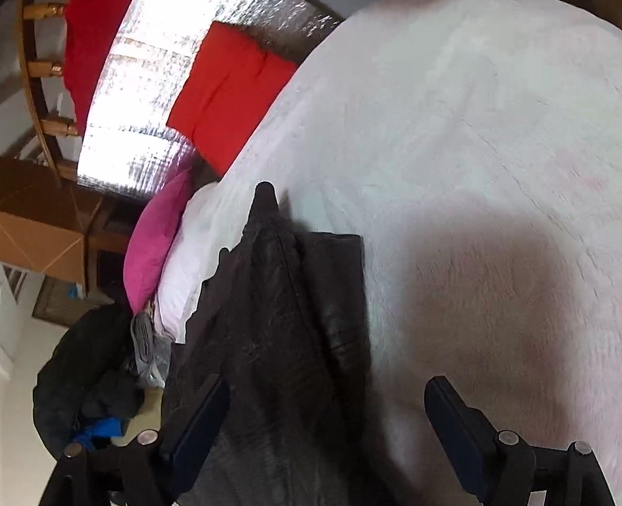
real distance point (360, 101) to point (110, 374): 106 centimeters
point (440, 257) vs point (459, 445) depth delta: 9 centimeters
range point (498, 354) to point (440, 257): 7 centimeters
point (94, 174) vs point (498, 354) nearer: Point (498, 354)
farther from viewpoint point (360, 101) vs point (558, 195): Point (360, 101)
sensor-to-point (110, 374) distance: 78 centimeters
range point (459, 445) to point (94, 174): 130 centimeters
